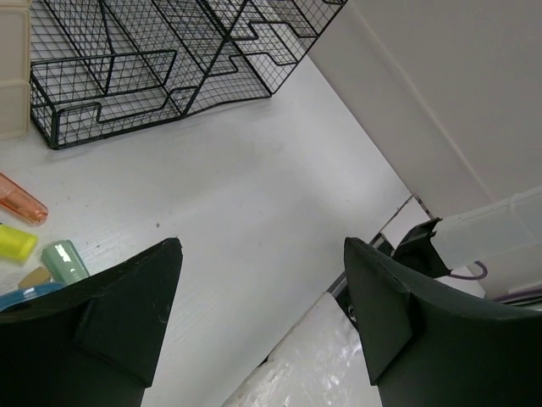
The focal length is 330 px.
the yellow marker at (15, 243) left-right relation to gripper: left
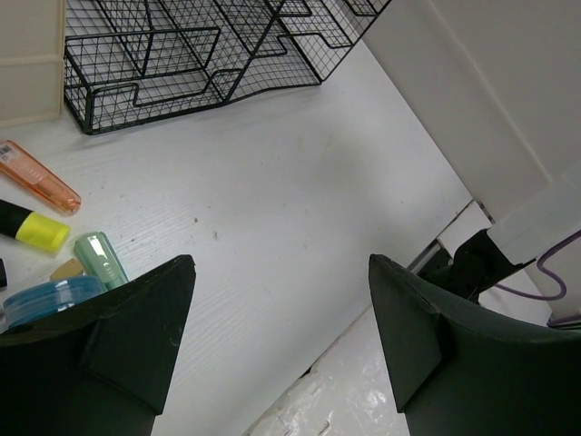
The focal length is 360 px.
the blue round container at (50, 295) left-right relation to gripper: left
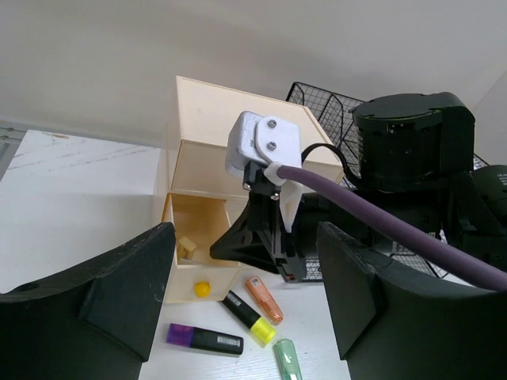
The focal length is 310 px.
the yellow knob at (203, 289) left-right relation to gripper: left
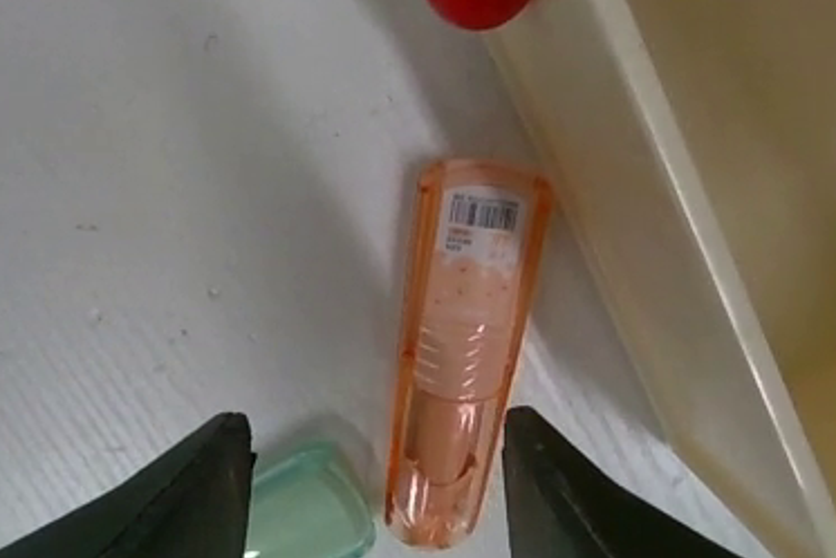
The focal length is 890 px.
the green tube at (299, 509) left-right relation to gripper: left
